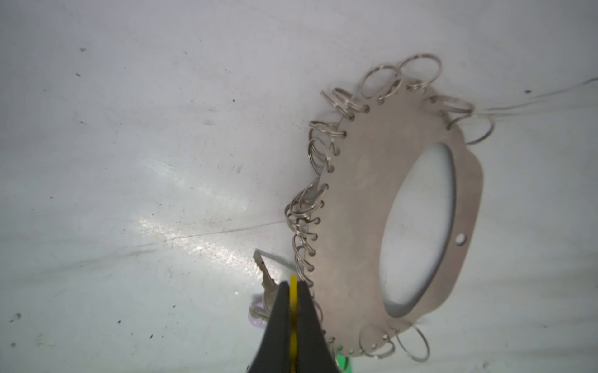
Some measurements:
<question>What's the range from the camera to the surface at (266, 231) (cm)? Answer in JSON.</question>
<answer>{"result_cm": 14.3}</answer>
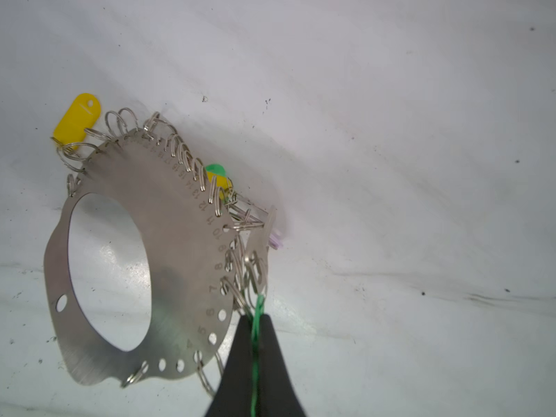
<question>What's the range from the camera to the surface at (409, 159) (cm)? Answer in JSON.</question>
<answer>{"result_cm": 19.0}</answer>
